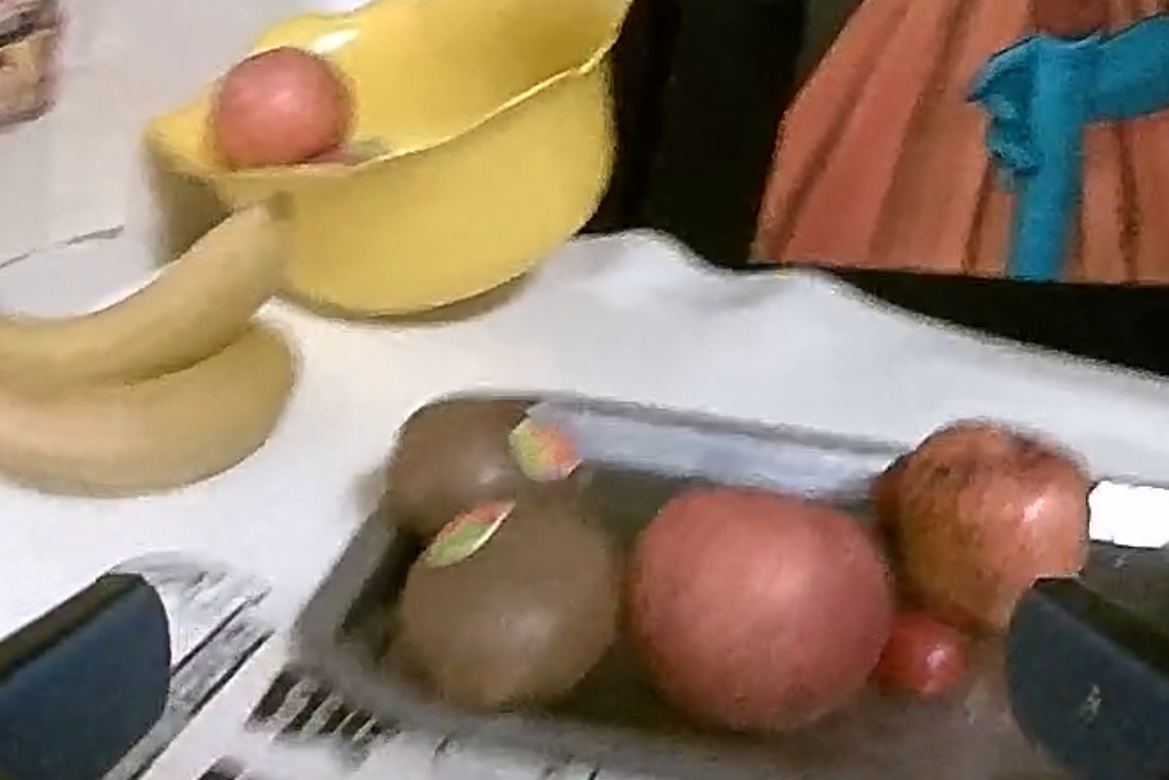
### Measured side to side, is the small brown-green round fruit at pixel x=511, y=604 larger than 10 cm?
[A] No
[B] Yes
[A]

### distance camera the large apple at pixel x=984, y=508
[A] 17.4 cm
[B] 3.7 cm
[C] 8.0 cm
[D] 37.9 cm
[D]

### Which lies at the greater depth: the yellow bowl or the small brown-green round fruit at pixel x=511, y=604?
[A] the yellow bowl
[B] the small brown-green round fruit
[A]

